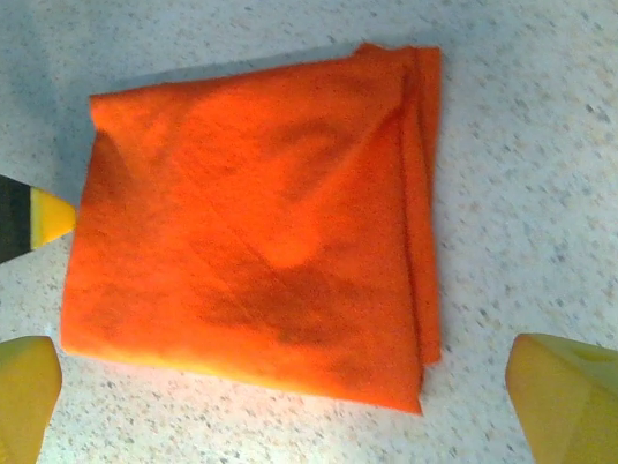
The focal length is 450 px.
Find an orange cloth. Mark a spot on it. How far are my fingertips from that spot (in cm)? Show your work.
Where the fingertips would meet: pixel (281, 359), depth ≈ 9.3 cm
Orange cloth: pixel (254, 247), depth ≈ 25.2 cm
Forward = object depth − fingertip depth = 25.2 − 9.3 = 15.9 cm
Right of the fingertips ≈ -1.3 cm
Down from the fingertips ≈ -0.4 cm
Distance = √(forward² + right² + down²) = √(15.9² + (-1.3)² + (-0.4)²) = 16.0 cm
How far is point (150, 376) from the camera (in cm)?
29.2
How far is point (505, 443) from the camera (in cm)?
20.4
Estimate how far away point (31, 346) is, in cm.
8.6
